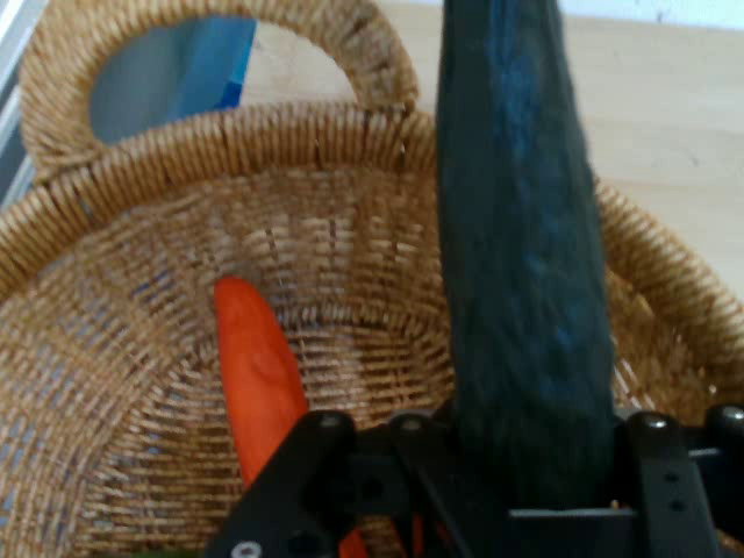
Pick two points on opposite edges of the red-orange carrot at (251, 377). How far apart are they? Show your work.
Real size ≈ 2.4 cm
Endpoints: (224, 384), (296, 367)
Apparent size = √((296 - 224)² + (384 - 367)²) = 74 px
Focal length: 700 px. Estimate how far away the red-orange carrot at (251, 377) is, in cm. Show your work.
Distance from the camera = focal length × real size / apparent size = 700 × 2.4 / 74 = 22.7 cm
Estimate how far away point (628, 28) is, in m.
0.298
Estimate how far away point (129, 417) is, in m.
0.251
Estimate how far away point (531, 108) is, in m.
0.125
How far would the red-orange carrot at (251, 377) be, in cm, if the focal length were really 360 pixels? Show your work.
Distance from the camera = focal length × real size / apparent size = 360 × 2.4 / 74 = 11.7 cm
